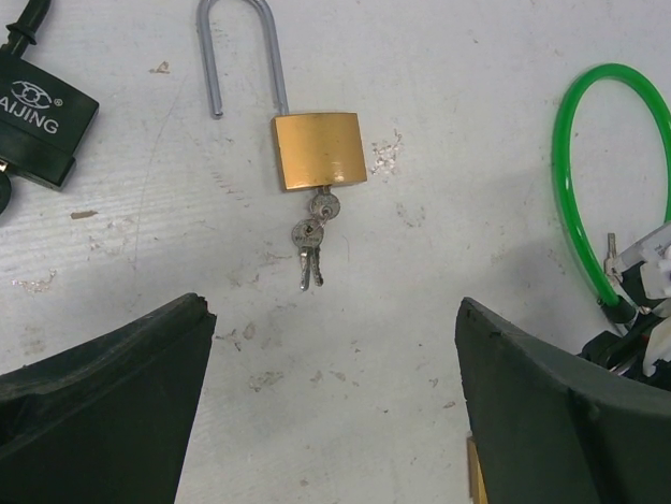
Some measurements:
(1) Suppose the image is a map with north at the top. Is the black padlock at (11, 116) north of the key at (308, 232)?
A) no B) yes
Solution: B)
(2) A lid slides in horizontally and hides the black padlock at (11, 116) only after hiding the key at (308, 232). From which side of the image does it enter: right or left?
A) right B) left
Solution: A)
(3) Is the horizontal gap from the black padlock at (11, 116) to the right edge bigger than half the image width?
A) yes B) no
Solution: A)
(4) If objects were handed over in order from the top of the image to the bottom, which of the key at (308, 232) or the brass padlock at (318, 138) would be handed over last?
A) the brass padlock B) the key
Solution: B)
